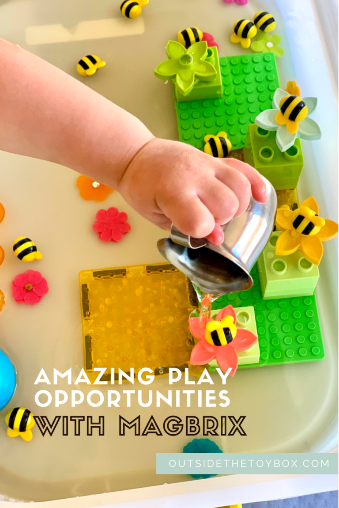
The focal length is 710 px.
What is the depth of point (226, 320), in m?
0.438
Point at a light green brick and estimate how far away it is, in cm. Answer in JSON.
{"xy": [246, 324], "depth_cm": 45.1}
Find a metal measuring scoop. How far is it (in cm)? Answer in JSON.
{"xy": [226, 255], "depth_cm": 36.1}
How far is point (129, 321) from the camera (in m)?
0.484
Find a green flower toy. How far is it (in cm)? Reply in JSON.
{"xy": [186, 66], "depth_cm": 49.1}
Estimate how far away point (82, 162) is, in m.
0.409
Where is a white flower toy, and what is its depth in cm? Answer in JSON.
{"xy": [290, 119], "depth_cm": 45.6}
